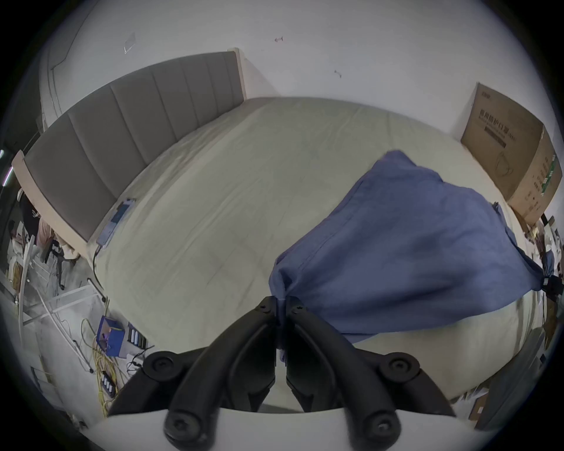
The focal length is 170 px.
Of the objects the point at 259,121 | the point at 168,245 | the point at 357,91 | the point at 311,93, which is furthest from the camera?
the point at 311,93

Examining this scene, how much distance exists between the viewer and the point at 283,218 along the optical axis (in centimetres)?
25.5

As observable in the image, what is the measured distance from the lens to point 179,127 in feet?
1.648

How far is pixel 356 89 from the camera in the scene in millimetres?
682

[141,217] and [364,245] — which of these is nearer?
[364,245]

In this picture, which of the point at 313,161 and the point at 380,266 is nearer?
the point at 380,266

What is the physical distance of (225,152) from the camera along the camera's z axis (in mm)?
400

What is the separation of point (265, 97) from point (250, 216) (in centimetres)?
100.5

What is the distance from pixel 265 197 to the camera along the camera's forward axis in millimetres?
286

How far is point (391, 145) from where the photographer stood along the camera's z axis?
39.5 centimetres

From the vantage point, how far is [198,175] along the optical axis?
1.144 ft

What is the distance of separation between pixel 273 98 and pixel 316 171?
0.817 m

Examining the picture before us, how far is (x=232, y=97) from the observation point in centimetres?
74.2

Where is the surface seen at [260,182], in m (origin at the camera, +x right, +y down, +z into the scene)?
(-0.042, -0.085, 0.311)

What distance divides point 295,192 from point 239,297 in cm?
19.2

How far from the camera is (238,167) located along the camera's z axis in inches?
13.71

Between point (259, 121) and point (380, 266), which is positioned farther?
point (259, 121)

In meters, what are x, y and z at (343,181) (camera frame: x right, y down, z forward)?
(0.118, -0.087, 0.300)

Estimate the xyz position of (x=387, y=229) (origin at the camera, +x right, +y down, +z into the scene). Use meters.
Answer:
(0.149, 0.004, 0.206)

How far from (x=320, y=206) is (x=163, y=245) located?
0.274 m

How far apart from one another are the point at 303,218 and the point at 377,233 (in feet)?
0.363

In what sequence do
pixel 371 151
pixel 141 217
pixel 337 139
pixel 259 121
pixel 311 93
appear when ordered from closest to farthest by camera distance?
pixel 141 217 < pixel 371 151 < pixel 337 139 < pixel 259 121 < pixel 311 93

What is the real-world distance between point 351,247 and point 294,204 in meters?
0.118
